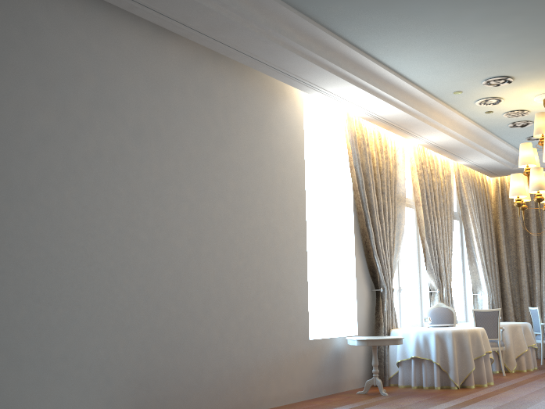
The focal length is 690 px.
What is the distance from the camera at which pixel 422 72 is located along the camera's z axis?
30.8 ft

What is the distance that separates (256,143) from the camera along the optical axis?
8.65 metres

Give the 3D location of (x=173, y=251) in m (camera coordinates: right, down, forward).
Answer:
(-1.02, 0.49, 7.24)

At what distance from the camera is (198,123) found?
7780mm

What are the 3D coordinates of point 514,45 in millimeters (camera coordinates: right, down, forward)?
(2979, -1951, 8461)

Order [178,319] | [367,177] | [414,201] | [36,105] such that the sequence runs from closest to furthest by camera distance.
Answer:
[36,105]
[178,319]
[367,177]
[414,201]

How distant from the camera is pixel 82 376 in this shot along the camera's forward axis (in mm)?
6123

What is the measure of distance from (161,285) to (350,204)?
4367 mm

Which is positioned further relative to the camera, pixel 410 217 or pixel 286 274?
pixel 410 217

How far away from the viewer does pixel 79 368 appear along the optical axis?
20.0 ft

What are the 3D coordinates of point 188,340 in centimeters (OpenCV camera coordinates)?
(-88, 142, 728)

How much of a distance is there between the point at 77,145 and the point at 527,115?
8.10m

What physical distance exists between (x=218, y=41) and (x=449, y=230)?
7.40 metres

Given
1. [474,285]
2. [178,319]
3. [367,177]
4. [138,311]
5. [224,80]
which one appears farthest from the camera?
[474,285]

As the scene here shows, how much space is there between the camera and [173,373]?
705 cm

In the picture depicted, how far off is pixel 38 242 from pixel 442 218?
889 centimetres

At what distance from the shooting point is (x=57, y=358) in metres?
5.93

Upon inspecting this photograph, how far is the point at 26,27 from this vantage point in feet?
19.7

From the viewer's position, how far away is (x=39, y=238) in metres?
5.90

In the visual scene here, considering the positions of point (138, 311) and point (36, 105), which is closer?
point (36, 105)

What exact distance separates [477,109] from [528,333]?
4173 millimetres

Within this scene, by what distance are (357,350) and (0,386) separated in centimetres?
593
